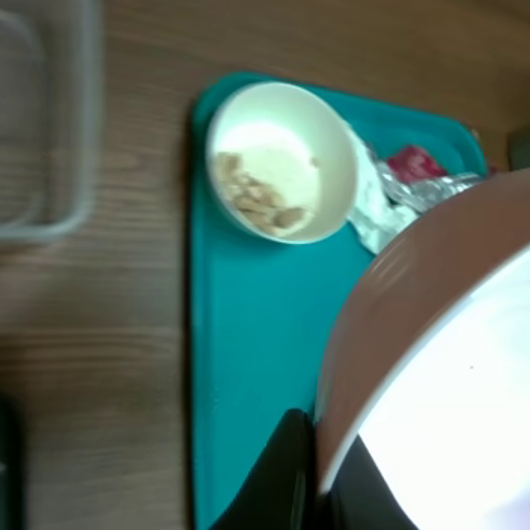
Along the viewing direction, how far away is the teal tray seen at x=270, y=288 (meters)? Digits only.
0.382
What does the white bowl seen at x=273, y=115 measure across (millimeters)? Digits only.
115
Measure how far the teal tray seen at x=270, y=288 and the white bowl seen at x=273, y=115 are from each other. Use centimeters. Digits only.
13.4
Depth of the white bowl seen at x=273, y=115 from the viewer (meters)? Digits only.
0.379
